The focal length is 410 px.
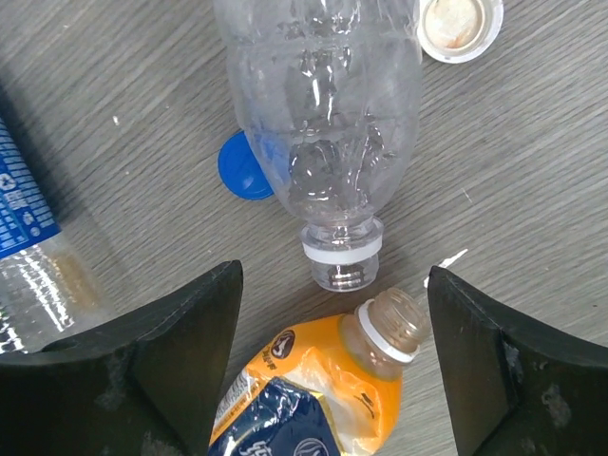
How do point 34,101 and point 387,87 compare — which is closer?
point 387,87

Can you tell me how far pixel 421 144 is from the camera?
171 millimetres

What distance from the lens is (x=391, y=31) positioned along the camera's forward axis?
118 mm

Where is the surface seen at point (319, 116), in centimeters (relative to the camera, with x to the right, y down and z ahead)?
(0.5, -3.3, 12.2)

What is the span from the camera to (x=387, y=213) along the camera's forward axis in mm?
184

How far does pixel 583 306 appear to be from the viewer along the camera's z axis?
180mm

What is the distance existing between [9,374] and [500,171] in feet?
0.56

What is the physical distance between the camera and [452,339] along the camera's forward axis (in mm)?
114

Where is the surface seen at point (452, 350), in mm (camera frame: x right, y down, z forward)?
(43, 35, 114)

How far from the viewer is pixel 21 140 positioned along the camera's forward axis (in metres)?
0.21

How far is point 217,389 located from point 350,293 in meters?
0.09

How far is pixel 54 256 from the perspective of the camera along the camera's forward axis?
230 millimetres

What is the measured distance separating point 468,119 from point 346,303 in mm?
103

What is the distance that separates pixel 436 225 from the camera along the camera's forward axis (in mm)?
181

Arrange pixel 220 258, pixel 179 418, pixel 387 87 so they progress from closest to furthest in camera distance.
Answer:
pixel 179 418
pixel 387 87
pixel 220 258

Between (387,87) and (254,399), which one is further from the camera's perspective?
(254,399)

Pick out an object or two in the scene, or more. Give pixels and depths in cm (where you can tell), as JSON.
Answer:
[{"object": "orange-labelled bottle", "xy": [391, 329], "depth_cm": 16.1}, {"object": "white cap", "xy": [459, 21], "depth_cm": 14.6}, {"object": "clear bottle", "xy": [341, 261]}]
